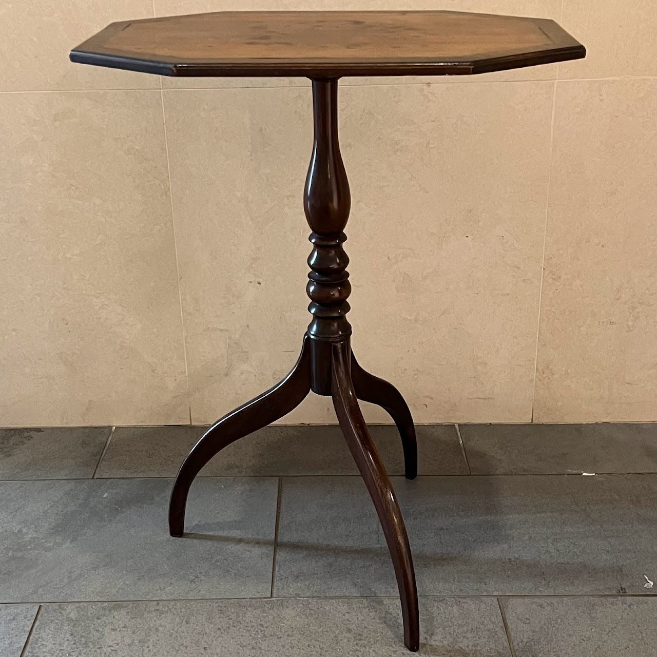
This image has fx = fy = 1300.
The camera is separated from the gray floor tile at x=273, y=450 by 2.2 metres.
At full length, the wooden table top at x=330, y=42 measures close to 0.6 metres.
Based on the photo, the length of the gray floor tile at x=273, y=450 is estimated at 0.6 metres.
The range from the camera to the wooden table top at x=330, y=42 is 1.6 metres.
